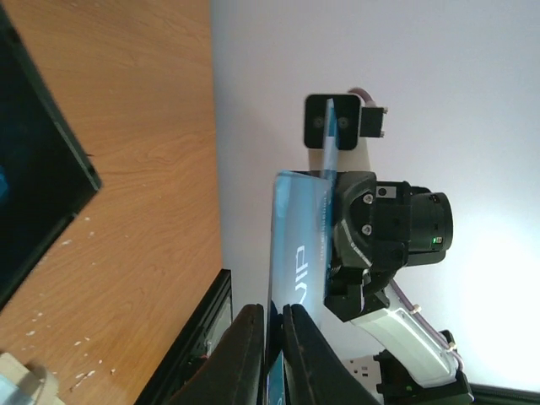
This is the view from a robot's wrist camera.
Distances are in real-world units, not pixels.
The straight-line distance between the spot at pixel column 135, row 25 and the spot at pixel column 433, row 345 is 21.7 inches.
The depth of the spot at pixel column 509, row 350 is 32.2 inches.
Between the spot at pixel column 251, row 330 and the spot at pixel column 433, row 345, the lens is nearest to the spot at pixel column 251, row 330.
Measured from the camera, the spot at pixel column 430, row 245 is 11.8 inches away.
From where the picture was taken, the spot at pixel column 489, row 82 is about 26.2 inches away.
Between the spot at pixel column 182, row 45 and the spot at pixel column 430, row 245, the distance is 19.2 inches.
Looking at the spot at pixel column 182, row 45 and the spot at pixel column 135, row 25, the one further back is the spot at pixel column 182, row 45.
